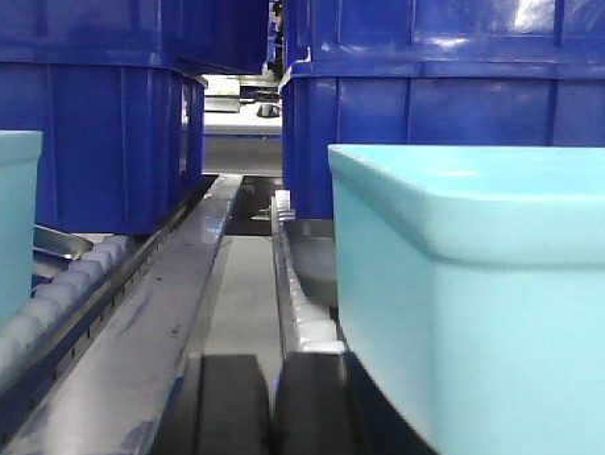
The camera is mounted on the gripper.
how much further is the spot at pixel (397, 392) than the spot at pixel (542, 326) from the cam
(Unit: cm) A rough figure will do. 6 centimetres
Judging from the image, how far is the spot at pixel (583, 220) from the spot at pixel (42, 125)? (Unit: cm) A rough figure will do. 51 centimetres
What's the distance from my viewpoint to the spot at pixel (413, 379)? (Unit: cm) A rough figure will do. 23 centimetres
